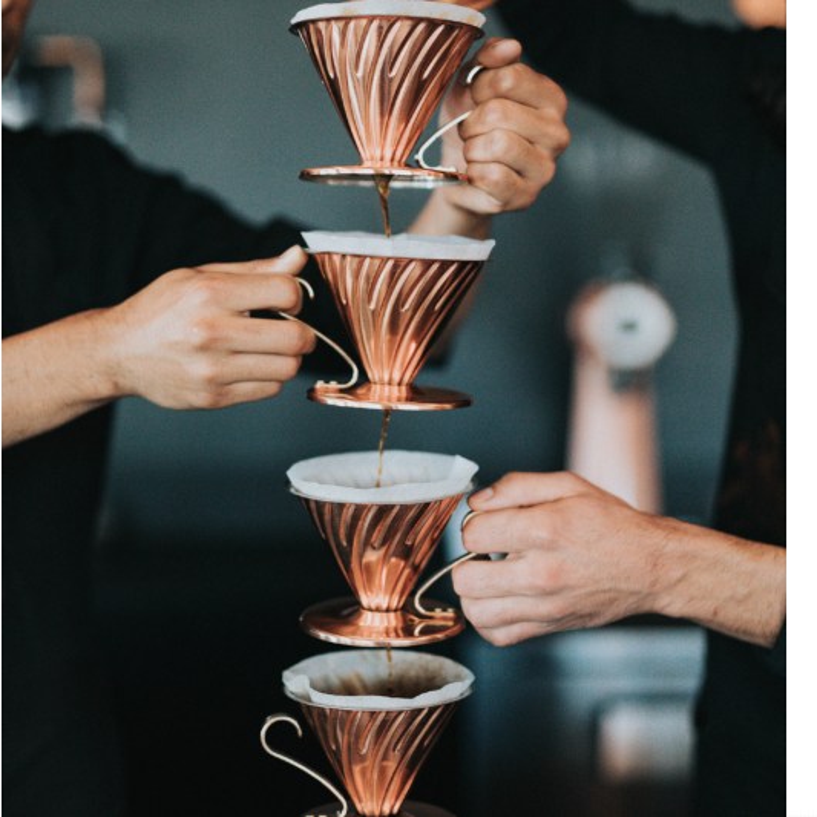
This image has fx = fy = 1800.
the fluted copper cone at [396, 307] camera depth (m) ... 1.09
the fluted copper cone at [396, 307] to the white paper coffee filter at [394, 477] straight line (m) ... 0.13
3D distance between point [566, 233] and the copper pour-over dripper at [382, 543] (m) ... 0.63
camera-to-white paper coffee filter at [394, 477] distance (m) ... 1.16
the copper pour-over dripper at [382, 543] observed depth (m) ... 1.11
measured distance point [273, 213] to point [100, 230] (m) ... 0.17
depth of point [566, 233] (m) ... 1.67
